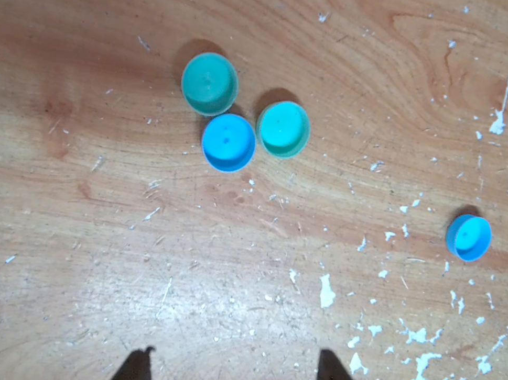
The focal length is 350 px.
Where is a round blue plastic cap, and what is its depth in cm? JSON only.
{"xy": [229, 135], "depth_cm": 17.4}
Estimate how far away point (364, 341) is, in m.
0.218
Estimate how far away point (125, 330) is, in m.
0.182
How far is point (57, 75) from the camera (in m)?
0.154
